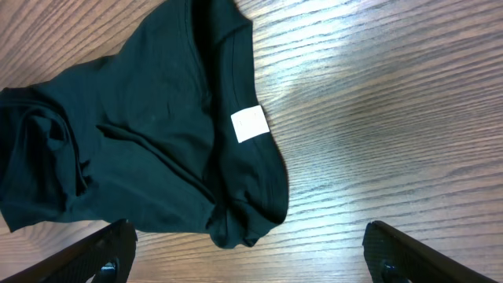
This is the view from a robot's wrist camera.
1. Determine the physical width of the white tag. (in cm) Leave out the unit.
2.9
